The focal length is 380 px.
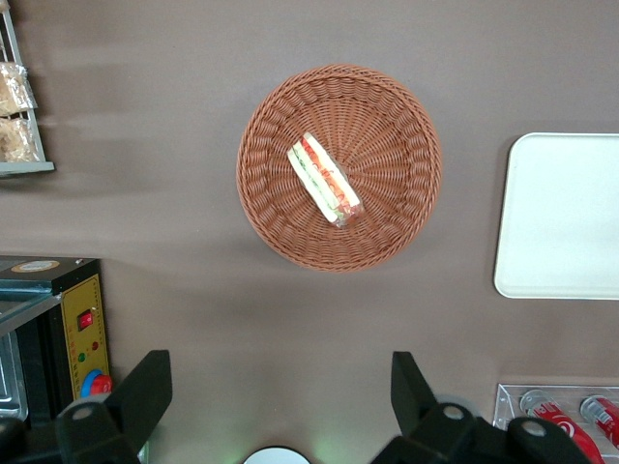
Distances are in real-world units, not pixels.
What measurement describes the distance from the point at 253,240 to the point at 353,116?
25.0 centimetres

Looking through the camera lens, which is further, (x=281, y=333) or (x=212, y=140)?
(x=281, y=333)

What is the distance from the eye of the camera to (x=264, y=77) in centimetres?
56.2

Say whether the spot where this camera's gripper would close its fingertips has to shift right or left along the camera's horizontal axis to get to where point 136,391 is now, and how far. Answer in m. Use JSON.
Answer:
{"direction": "left", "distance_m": 0.045}

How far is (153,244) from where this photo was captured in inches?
24.51

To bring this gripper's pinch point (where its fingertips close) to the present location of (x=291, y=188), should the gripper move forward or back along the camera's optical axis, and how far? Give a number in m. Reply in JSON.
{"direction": "forward", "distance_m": 0.422}

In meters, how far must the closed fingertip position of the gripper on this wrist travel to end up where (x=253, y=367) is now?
0.545

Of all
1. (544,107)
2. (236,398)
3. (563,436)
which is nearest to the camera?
(563,436)

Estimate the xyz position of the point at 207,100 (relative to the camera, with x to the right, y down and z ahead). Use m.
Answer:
(-0.160, -0.209, 0.571)

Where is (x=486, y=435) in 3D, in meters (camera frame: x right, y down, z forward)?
(0.047, 0.053, 0.100)

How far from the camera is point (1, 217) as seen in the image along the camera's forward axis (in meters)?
0.618

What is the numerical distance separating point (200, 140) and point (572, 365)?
0.735m

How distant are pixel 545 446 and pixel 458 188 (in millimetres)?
547

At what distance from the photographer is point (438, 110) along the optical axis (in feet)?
1.855

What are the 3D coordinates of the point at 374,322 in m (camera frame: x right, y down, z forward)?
(0.108, 0.147, 0.644)

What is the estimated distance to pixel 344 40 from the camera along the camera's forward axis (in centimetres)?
54.7

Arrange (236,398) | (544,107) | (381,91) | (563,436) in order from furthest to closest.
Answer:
(236,398) → (544,107) → (381,91) → (563,436)

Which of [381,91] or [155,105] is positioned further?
[155,105]

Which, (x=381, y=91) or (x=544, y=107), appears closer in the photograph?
(x=381, y=91)

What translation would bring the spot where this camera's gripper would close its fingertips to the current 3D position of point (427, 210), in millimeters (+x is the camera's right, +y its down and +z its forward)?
(179, -91, 381)

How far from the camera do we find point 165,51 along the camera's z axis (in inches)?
21.93

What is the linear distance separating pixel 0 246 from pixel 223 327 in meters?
0.398

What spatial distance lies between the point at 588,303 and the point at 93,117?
0.859 meters

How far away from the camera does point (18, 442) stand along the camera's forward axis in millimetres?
99

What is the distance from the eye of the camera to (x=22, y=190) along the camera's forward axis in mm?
608

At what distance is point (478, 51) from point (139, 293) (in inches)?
26.01

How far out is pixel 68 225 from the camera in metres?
0.619
